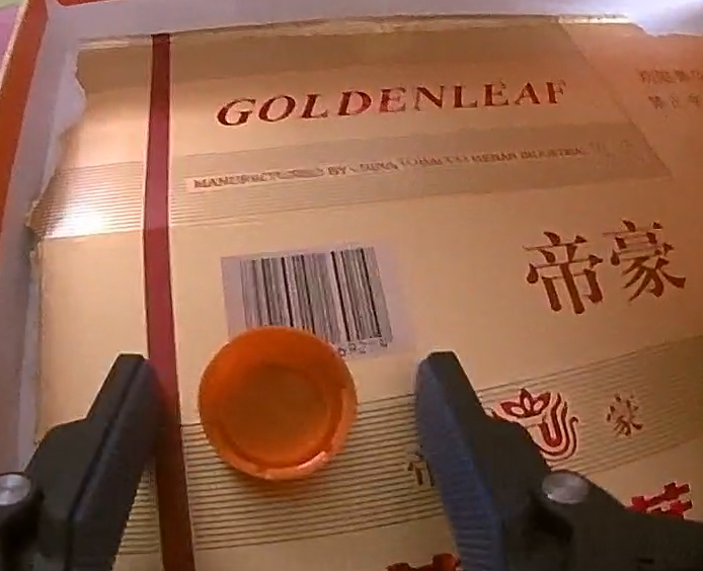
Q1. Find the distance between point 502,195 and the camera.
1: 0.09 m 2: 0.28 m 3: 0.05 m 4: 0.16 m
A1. 4

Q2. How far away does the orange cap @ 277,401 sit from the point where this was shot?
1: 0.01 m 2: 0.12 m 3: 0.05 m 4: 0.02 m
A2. 2

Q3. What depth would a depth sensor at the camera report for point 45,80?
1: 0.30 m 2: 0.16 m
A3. 2

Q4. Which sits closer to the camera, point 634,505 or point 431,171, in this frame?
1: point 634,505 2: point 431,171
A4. 1

